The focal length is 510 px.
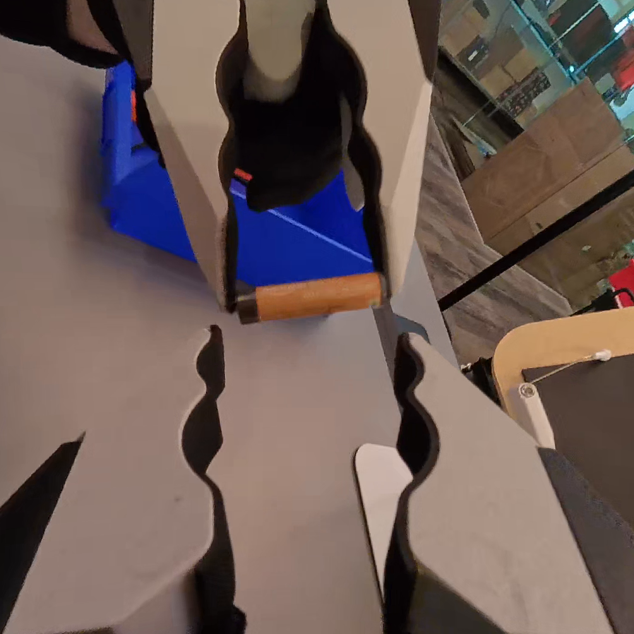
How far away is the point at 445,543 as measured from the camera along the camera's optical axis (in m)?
0.070

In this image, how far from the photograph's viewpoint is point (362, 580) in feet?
1.398

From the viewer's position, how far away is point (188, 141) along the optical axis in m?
0.150

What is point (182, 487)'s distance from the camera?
0.260 ft

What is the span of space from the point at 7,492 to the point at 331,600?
257mm

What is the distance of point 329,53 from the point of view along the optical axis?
0.174 metres

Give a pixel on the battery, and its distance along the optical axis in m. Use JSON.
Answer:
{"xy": [311, 299], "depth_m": 0.147}

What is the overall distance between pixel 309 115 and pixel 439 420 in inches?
6.23

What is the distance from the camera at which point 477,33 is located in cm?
515.7

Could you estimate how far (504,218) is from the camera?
3515 millimetres

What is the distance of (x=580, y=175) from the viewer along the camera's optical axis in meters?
3.198

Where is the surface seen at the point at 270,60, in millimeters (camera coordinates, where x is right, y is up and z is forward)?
(-17, 90, 198)

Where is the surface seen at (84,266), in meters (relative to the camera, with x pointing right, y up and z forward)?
(-0.186, 0.037, 0.416)
